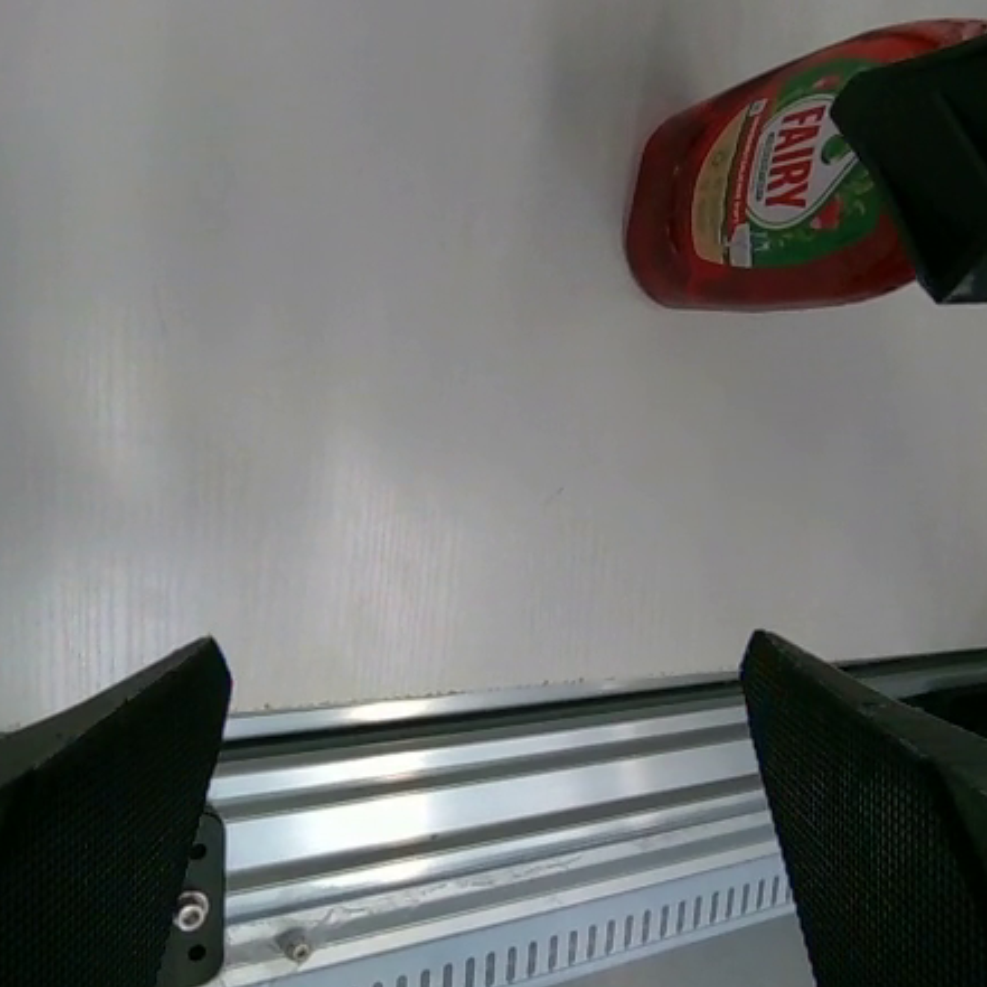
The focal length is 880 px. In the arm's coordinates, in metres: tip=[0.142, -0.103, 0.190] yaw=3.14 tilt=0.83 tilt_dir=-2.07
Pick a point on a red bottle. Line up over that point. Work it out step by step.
Red bottle: at (757, 213)
Spot straight below the gripper: (249, 513)
Error right in the image: about 0.168 m
Error up in the image: about 0.103 m
Image right, in the arm's axes = (cos(yaw), sin(yaw)) = (cos(3.14), sin(3.14)) = (-1.000, 0.002)
Image up, in the arm's axes = (-sin(yaw), cos(yaw)) = (-0.002, -1.000)
Move = error right * image right + error up * image up = 0.168 * (-1.000, 0.002) + 0.103 * (-0.002, -1.000) = (-0.168, -0.103) m
New position = tip + move = (0.142, -0.103) + (-0.168, -0.103) = (-0.026, -0.206) m
Length of the move = sqrt((-0.168)^2 + (-0.103)^2) = 0.197 m
Lined up before the move (within 0.02 m)? 0.197 >= 0.02, so no
